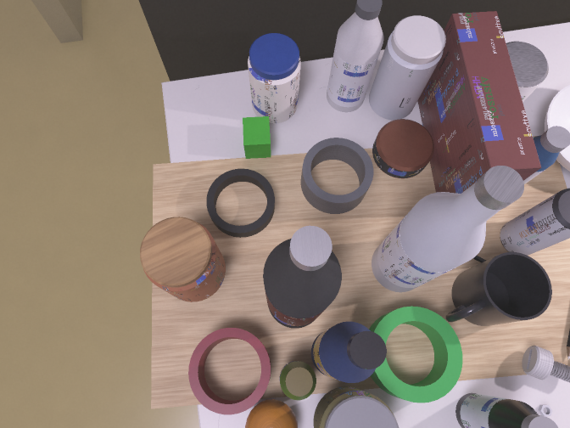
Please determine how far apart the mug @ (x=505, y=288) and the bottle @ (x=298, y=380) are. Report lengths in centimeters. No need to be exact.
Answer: Approximately 32 centimeters.
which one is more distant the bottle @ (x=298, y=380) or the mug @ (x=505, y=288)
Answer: The mug.
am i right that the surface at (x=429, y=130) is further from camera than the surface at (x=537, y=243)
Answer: Yes.
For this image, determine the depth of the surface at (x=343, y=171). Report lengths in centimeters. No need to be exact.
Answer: Approximately 66 centimeters.
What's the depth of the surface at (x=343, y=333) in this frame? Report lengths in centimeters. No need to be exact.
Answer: Approximately 42 centimeters.
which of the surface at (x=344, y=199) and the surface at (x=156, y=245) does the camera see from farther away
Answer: The surface at (x=344, y=199).
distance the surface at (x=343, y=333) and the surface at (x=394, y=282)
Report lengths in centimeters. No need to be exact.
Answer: Approximately 16 centimeters.
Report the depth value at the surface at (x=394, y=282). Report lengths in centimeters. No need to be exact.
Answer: Approximately 56 centimeters.
